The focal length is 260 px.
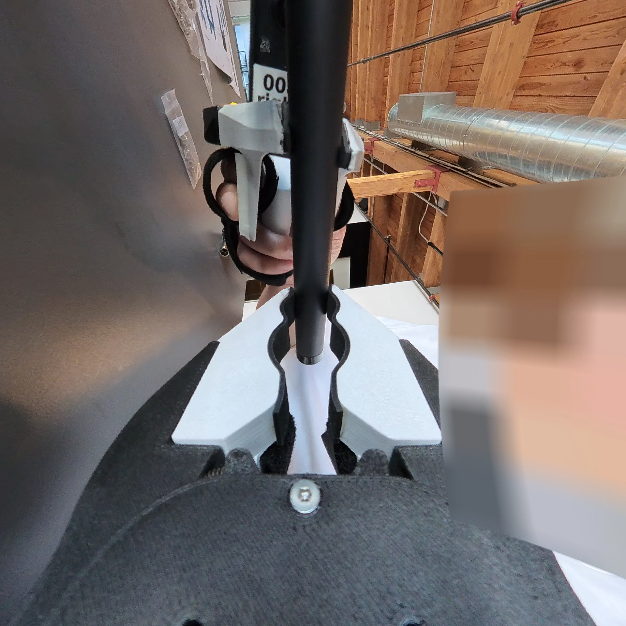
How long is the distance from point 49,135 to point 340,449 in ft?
0.76

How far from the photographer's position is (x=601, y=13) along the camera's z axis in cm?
175.7

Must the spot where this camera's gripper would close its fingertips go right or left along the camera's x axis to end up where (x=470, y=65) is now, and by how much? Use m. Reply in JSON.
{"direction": "right", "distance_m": 1.744}

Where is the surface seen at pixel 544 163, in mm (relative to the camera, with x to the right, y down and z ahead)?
(1388, -897, 1576)

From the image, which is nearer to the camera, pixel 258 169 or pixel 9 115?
pixel 9 115

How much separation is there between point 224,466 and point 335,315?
0.217ft

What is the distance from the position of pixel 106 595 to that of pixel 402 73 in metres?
5.82

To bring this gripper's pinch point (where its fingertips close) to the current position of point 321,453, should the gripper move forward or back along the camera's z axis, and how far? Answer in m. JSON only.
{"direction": "forward", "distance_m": 0.127}

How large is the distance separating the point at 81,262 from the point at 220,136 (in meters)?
0.08

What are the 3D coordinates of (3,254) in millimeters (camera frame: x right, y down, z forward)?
(-80, -15, 68)

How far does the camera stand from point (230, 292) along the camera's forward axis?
296mm

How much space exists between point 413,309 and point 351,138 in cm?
351.0

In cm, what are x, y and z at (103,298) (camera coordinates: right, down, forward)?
(-8.0, -0.5, 10.0)

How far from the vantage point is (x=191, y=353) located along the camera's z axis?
173mm

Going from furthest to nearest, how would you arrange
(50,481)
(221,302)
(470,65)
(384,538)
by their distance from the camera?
(470,65) > (221,302) > (50,481) > (384,538)

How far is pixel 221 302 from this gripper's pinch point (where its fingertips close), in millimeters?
139

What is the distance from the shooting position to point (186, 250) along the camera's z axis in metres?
0.19

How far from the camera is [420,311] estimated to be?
3318 millimetres

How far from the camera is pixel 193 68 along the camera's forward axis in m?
0.28

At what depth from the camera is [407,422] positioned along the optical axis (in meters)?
0.07

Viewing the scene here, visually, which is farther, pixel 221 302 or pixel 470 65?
pixel 470 65

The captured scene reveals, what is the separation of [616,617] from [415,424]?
0.866 feet

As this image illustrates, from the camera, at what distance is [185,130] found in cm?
21.2

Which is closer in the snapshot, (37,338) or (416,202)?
(37,338)

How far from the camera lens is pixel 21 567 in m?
0.06

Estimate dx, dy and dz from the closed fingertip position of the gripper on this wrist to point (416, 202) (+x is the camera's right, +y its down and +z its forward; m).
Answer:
(1.657, -1.762, 4.062)

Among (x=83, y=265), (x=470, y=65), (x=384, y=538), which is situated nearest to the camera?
(x=384, y=538)
